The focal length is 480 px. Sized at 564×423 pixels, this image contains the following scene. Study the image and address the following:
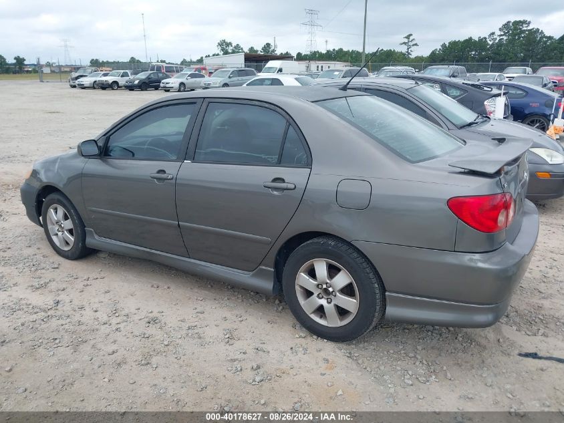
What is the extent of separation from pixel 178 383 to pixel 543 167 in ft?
16.4

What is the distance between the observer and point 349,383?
9.28 ft

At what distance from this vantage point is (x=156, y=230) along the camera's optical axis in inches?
153

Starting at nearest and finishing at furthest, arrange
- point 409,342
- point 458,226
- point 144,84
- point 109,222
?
1. point 458,226
2. point 409,342
3. point 109,222
4. point 144,84

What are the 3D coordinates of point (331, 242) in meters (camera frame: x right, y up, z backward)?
(0.31, -0.20, -3.01)

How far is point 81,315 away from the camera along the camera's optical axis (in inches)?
143

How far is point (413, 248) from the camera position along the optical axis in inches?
108

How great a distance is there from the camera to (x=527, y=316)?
138 inches

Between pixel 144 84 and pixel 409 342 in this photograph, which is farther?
pixel 144 84

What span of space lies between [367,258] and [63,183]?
9.84ft

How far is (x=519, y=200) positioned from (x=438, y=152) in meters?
0.61

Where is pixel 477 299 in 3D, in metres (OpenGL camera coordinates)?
(1.10, -0.50, -2.69)

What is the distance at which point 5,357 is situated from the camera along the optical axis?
312 cm

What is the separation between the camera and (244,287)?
3.53 metres

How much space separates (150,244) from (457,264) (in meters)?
2.46

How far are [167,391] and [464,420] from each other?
5.39 ft

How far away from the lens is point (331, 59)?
258 feet

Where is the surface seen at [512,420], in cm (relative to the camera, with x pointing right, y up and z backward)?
(121, -109, -251)

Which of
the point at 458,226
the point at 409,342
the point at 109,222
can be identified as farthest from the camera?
the point at 109,222

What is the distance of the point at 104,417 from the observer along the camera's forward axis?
2591 mm

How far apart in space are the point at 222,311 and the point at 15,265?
7.43 ft

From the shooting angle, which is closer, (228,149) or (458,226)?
(458,226)

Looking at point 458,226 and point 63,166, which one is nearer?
point 458,226
